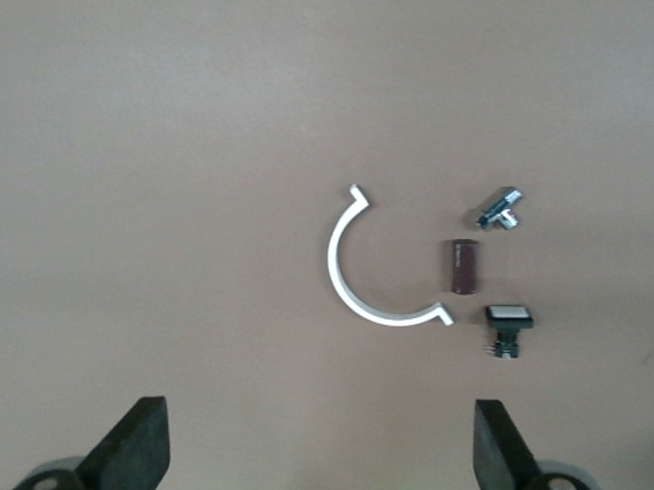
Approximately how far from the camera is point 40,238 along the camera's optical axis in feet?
2.229

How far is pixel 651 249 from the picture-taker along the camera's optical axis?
0.586 meters

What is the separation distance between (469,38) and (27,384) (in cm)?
72.0

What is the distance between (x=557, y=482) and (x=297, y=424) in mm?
618

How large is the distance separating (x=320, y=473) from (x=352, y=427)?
8.0cm

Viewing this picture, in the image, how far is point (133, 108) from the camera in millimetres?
630

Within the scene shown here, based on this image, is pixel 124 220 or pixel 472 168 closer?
pixel 472 168

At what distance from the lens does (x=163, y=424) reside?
15.4cm

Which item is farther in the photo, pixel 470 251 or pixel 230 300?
pixel 230 300

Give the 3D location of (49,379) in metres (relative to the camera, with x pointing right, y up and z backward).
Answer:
(-0.373, -0.180, -0.719)

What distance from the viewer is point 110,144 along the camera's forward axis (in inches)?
25.33

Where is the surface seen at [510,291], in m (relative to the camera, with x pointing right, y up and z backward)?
(0.222, -0.057, -0.617)

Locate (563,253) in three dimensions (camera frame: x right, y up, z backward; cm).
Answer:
(27.9, -1.0, -60.0)

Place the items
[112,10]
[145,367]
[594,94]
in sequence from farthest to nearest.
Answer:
1. [145,367]
2. [112,10]
3. [594,94]

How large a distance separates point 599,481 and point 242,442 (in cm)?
46.4

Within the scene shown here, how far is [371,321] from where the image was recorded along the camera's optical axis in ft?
2.118

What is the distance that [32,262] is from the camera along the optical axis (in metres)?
0.688

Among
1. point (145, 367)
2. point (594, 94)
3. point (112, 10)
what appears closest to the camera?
point (594, 94)

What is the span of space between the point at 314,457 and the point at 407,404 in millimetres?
144

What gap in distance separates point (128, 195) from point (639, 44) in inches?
24.34

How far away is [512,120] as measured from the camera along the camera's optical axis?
1.895 feet

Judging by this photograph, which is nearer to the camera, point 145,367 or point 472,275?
point 472,275

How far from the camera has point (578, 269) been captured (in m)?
0.601
